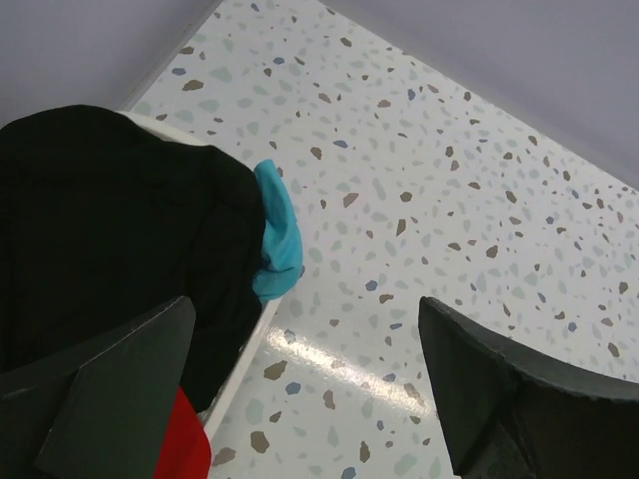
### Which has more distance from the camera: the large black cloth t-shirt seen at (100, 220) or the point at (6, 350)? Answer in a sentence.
As for the point at (6, 350) and the large black cloth t-shirt seen at (100, 220), the farther away is the large black cloth t-shirt seen at (100, 220).

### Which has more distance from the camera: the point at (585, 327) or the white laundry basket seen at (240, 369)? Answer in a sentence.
As for the white laundry basket seen at (240, 369) and the point at (585, 327), the farther away is the point at (585, 327).

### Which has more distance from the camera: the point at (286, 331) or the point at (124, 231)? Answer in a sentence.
As for the point at (124, 231) and the point at (286, 331), the farther away is the point at (286, 331).

